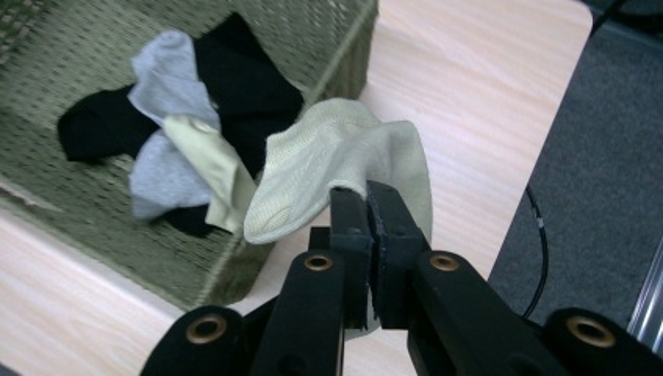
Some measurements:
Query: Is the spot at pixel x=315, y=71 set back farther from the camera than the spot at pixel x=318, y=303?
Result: Yes
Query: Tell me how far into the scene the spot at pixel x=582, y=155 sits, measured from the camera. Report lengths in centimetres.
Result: ~96.7 centimetres
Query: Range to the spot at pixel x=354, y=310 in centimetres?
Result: ~8.1 centimetres
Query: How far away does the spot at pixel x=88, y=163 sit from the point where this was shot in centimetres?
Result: ~35.8 centimetres
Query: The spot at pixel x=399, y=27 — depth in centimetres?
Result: ~37.0 centimetres
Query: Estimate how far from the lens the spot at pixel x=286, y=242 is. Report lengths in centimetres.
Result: ~33.6 centimetres
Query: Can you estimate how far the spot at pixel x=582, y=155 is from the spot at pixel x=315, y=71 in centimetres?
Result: ~95.6 centimetres
